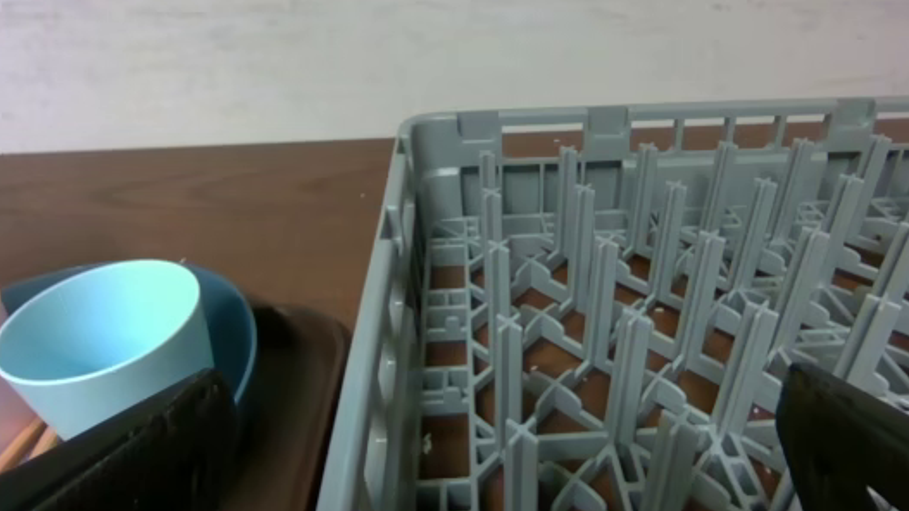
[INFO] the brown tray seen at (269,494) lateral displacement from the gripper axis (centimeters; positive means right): -10.4
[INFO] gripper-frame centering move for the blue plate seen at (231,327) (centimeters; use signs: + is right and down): -14.2, 11.1
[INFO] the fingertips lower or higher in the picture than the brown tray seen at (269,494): higher
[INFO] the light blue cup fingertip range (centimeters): 25.7
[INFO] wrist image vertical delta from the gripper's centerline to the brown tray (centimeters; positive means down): 15.6
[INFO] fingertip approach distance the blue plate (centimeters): 17.4
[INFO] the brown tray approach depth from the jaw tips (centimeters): 10.7
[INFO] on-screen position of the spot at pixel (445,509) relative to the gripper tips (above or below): below
